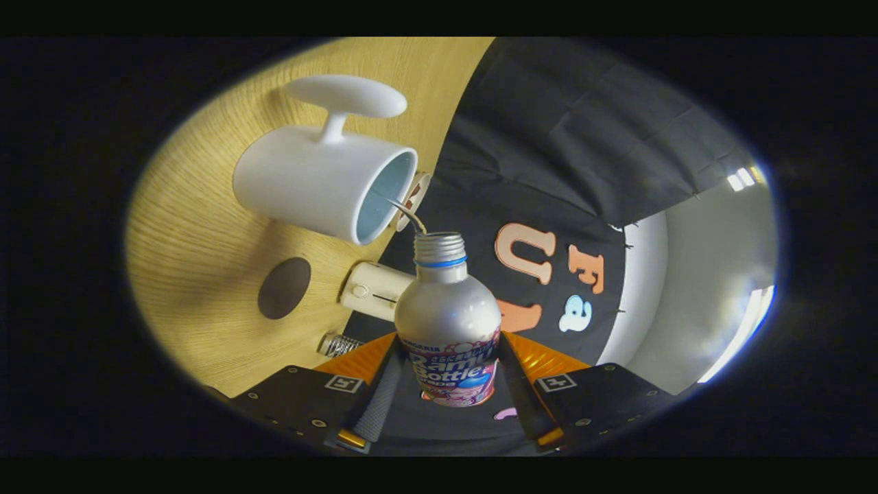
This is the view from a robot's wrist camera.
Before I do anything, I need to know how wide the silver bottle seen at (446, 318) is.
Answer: 5.9cm
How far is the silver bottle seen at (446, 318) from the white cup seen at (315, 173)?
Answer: 10.5cm
